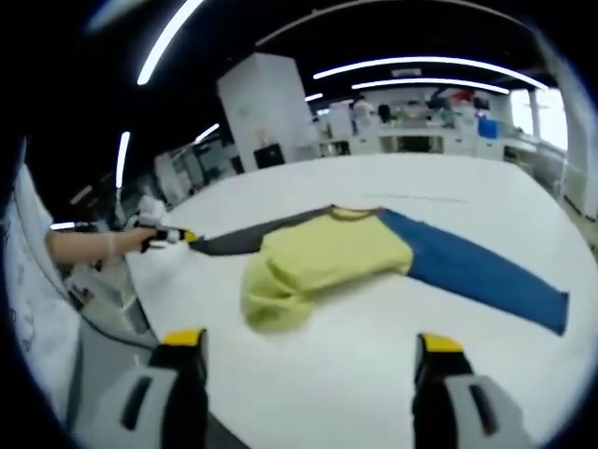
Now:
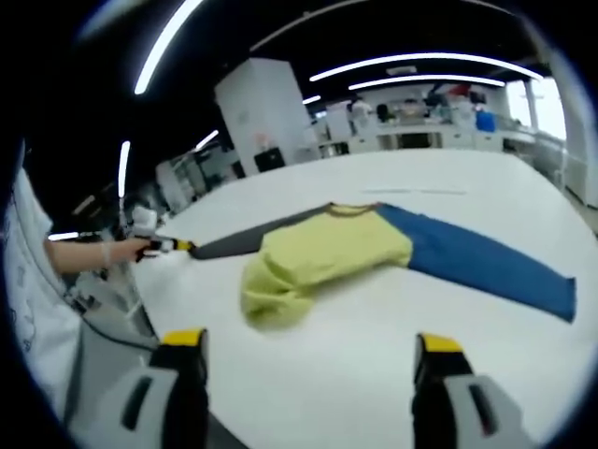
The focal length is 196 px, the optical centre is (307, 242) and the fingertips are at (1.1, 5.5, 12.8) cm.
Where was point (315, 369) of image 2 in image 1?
[316, 374]
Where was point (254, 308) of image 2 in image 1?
[255, 310]
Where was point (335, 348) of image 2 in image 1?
[337, 353]
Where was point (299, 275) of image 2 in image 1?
[301, 280]
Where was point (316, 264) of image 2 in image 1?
[318, 269]
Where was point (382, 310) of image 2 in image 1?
[383, 317]
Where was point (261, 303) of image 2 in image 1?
[263, 306]
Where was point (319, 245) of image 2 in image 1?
[320, 249]
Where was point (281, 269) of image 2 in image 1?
[284, 273]
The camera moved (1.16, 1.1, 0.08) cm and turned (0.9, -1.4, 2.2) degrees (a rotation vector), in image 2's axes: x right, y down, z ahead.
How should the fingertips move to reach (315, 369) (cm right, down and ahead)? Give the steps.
Match in image 1: (316, 374)
Lens distortion: too large to triangulate
Estimated depth ~ 17.4 cm
Right of the camera ~ 0.8 cm
Down from the camera ~ 13.3 cm
From the fingertips = (right, down, depth) - fingertips = (0.8, 13.3, 17.4) - (1.1, 5.5, 12.8) = (-0.3, 7.8, 4.6) cm
Between the fingers? no
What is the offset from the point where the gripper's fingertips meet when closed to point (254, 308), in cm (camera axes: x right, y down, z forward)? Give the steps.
Match in image 1: (255, 310)
Lens distortion: small
Without the rotation = (255, 310) rotated by (-0.9, 1.4, -2.2) degrees = (263, 315)
Shift in x = 263 - 254 = 9 px, too small to triangulate
Estimated depth ~ 24.4 cm
Right of the camera ~ -7.1 cm
Down from the camera ~ 8.7 cm
From the fingertips = (right, down, depth) - fingertips = (-7.1, 8.7, 24.4) - (1.1, 5.5, 12.8) = (-8.2, 3.2, 11.6) cm
Between the fingers? no
